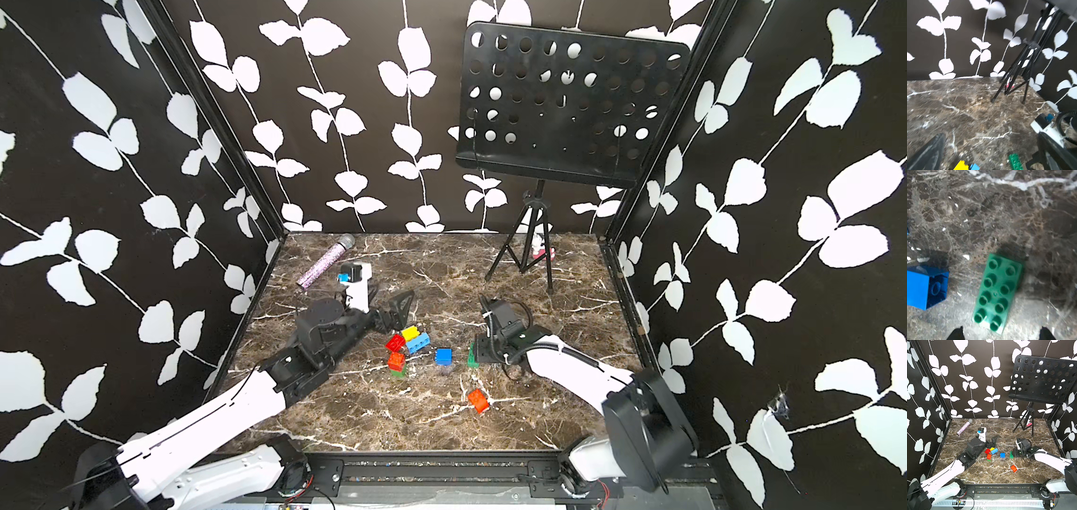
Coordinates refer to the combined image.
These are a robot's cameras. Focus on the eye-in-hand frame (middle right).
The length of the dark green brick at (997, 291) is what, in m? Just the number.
0.061

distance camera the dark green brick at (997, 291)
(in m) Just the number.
0.138

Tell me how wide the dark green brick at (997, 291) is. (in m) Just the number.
0.032

